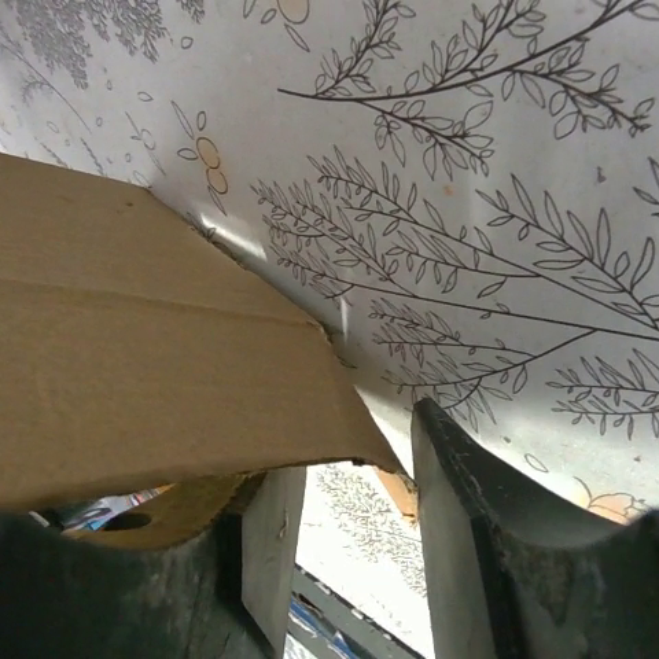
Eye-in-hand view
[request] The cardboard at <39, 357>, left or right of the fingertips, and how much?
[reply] 5.5 cm left
